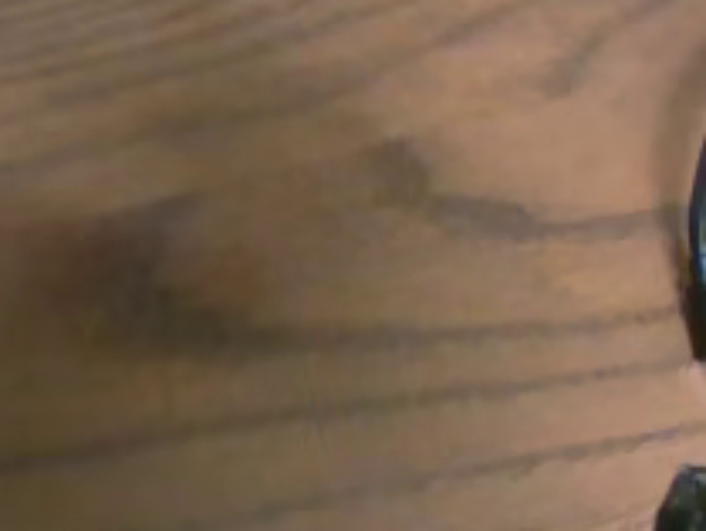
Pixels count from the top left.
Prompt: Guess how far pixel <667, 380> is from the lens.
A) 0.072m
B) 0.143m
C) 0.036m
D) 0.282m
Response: D

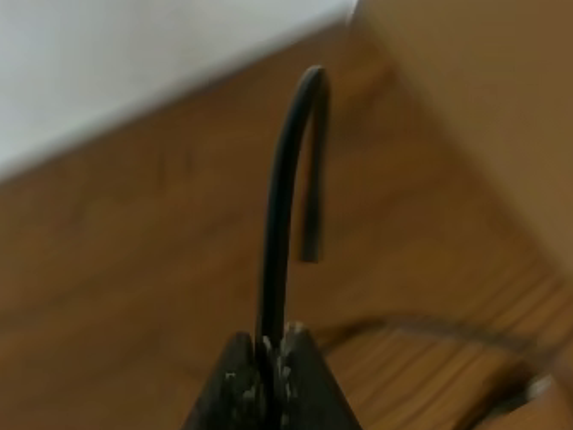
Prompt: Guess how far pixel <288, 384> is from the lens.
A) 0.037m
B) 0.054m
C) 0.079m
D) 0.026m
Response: C

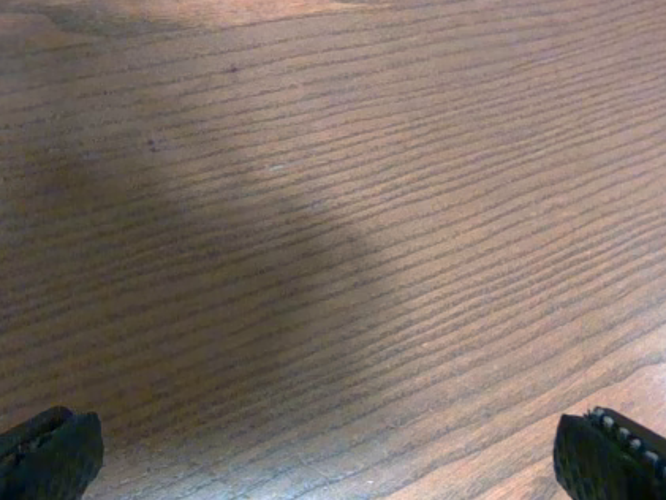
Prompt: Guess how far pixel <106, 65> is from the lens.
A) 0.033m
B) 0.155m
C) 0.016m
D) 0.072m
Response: B

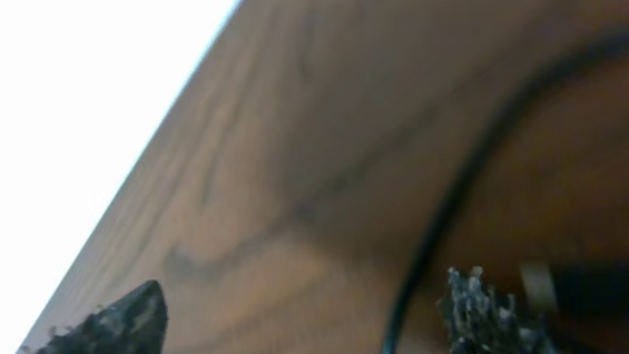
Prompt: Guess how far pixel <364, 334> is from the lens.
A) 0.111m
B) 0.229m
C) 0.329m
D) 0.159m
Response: A

